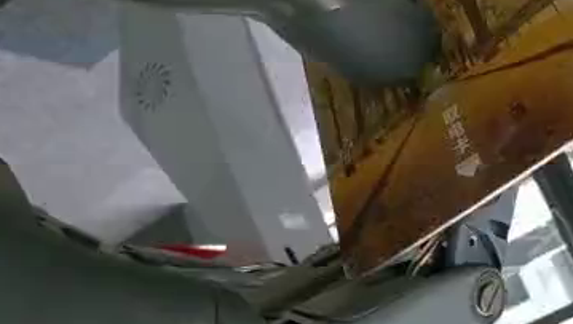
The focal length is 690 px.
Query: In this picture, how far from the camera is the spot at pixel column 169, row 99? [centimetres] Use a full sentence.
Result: Measured from the camera, the spot at pixel column 169, row 99 is 136.7 cm away.
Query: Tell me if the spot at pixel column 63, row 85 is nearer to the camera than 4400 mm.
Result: Yes.
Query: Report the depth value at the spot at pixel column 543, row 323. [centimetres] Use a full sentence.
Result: The estimated depth of the spot at pixel column 543, row 323 from the camera is 325.9 cm.
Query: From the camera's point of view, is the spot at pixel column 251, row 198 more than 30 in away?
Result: Yes.
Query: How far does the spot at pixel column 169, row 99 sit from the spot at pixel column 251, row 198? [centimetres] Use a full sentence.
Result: The 3D distance between the spot at pixel column 251, row 198 and the spot at pixel column 169, row 99 comes to 27.6 cm.
